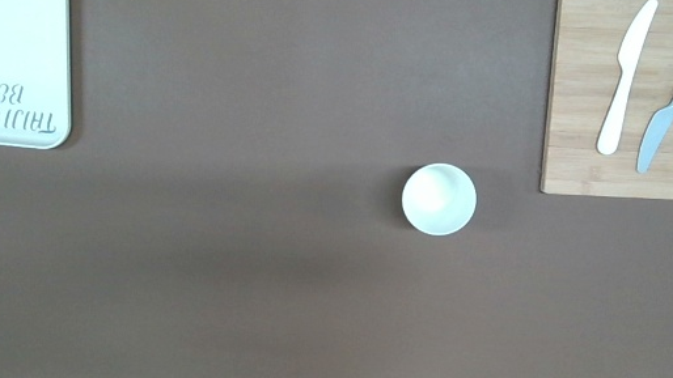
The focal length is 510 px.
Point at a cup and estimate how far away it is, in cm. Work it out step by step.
Location: (440, 194)
Edge pixels: (439, 164), (439, 234)
Size in pixels = 234 - 164 = 70 px
True size ≈ 7.8 cm
Distance = focal length × true size / size in pixels = 510 × 7.8 / 70 = 56.8 cm
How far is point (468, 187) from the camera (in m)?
0.541
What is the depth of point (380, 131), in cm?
60.0
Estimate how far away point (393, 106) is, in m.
0.594
